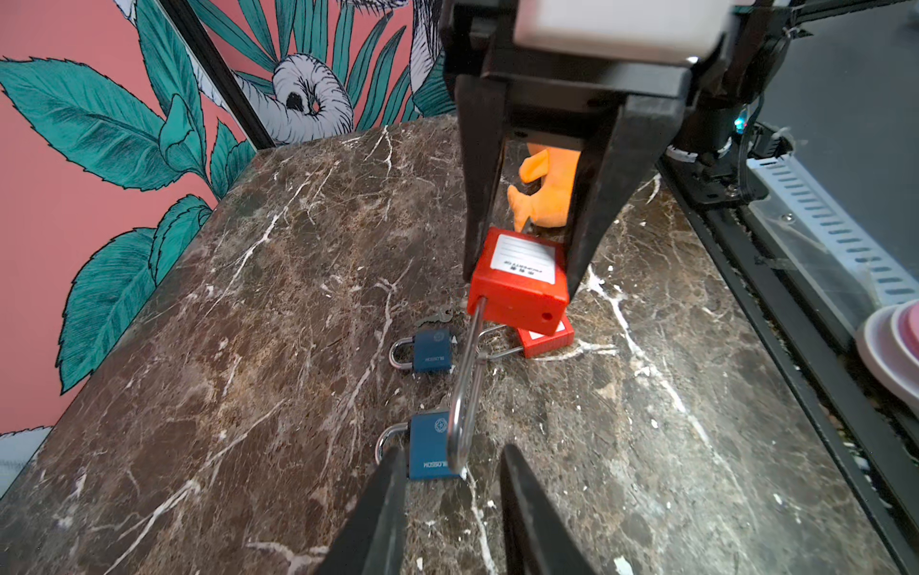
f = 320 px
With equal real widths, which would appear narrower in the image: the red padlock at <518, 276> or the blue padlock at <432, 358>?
The blue padlock.
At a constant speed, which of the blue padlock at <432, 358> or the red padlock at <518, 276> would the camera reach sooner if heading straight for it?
The red padlock.
